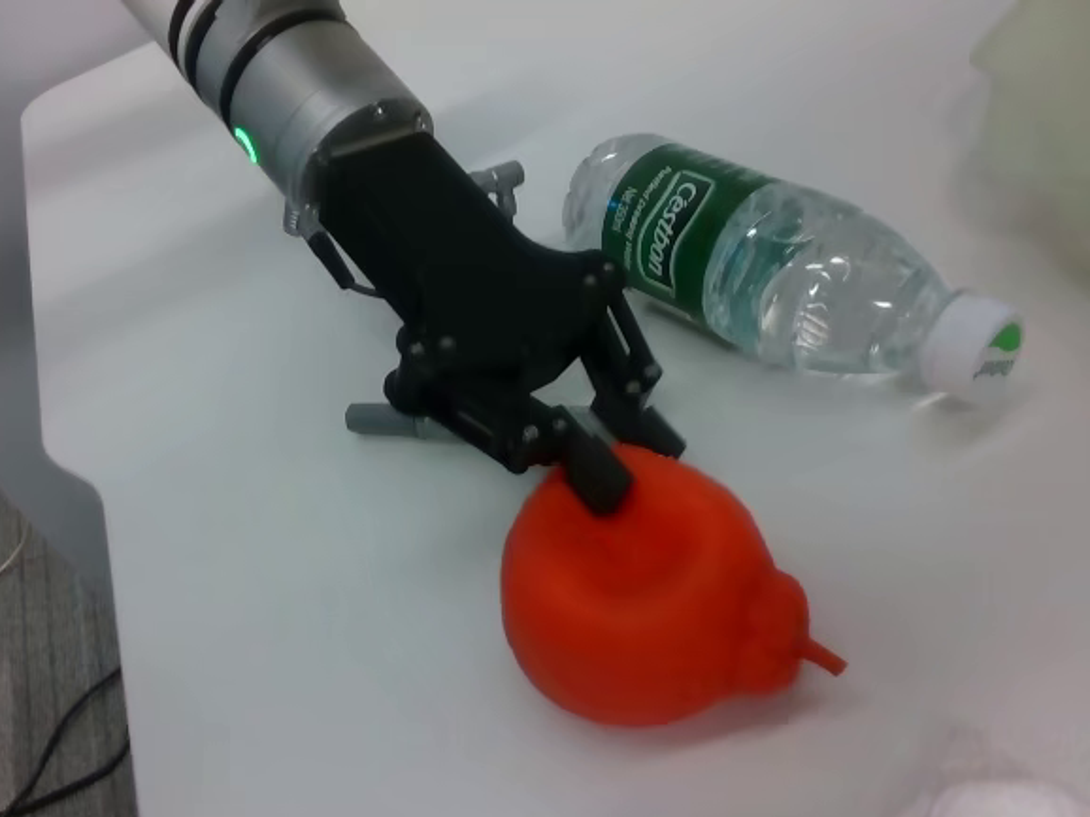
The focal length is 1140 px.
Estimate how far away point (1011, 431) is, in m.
0.378
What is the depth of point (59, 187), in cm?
69.6
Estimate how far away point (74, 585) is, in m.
1.567
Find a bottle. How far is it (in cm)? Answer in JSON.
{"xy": [770, 263], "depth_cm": 39.0}
